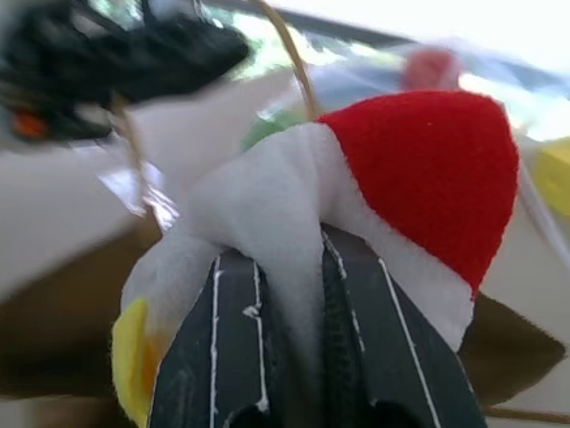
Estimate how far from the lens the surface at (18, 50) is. about 20.6 centimeters
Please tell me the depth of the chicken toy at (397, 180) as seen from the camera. about 10.0 centimeters
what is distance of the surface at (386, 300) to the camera about 7.0 centimeters
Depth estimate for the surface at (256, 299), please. about 6.9 centimeters
